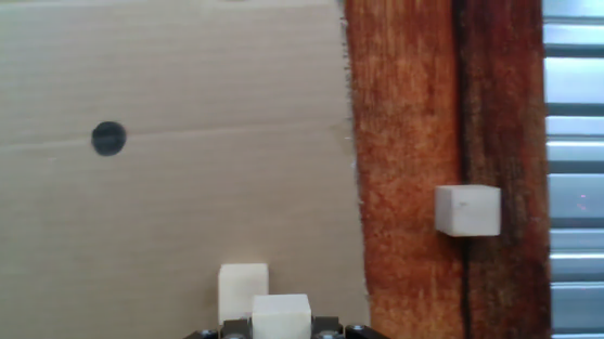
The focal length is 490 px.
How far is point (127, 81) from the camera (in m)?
0.31
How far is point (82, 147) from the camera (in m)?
0.31
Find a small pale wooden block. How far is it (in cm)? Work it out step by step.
Position in the image: (244, 277)
Endpoints: (218, 293), (268, 293)
Span in pixels = 268 - 218 = 50 px
Real span ~ 3.0 cm
Depth = focal length * real span / span in pixels = 490 * 3.0 / 50 = 29.4 cm
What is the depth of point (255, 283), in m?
0.29
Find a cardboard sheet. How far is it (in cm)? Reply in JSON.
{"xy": [89, 238], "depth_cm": 31.5}
